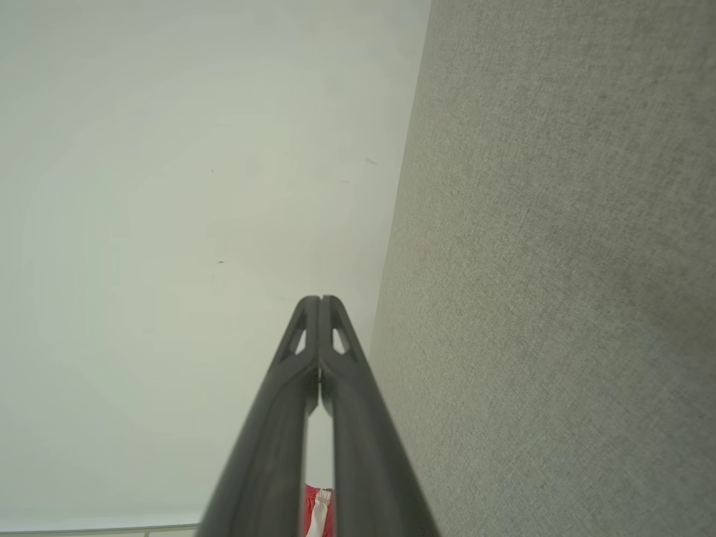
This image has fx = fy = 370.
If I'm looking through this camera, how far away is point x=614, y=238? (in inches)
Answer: About 5.4in from the camera.
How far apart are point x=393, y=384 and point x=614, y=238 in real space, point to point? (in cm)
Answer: I get 27.6cm.
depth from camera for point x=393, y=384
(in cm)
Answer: 37.4cm.
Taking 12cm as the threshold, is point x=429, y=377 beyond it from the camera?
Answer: Yes
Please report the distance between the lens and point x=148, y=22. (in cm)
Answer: Its depth is about 41.5cm.
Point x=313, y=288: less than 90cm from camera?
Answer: Yes
